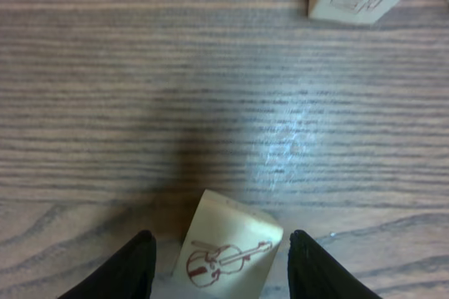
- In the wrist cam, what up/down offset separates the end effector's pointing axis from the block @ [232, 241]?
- 0.6 centimetres up
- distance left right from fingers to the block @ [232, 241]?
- 0.6 centimetres right
